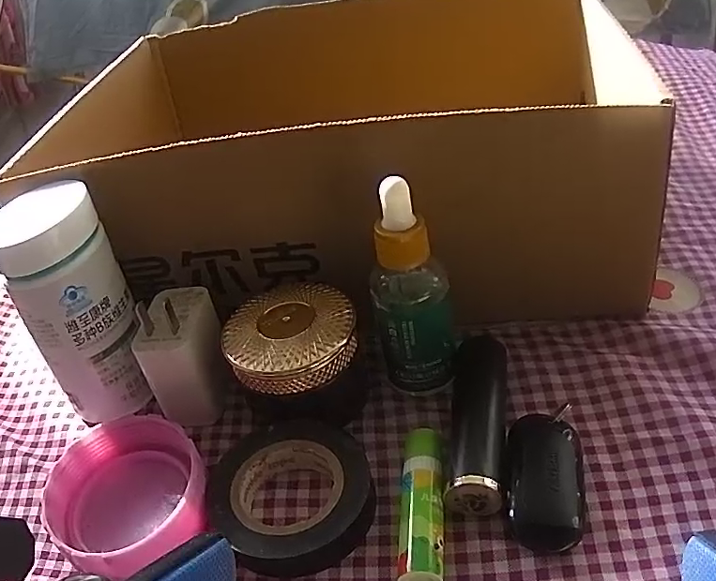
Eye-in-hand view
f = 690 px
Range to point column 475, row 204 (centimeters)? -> 27.7 centimeters
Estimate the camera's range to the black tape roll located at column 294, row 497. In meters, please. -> 0.251 meters
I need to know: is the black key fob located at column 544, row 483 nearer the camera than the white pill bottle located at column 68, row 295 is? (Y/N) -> Y
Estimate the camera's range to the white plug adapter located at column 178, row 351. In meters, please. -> 0.274 meters
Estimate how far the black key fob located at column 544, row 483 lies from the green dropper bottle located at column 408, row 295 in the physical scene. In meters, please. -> 0.085 meters
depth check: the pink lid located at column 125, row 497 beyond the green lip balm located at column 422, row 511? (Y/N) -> Y
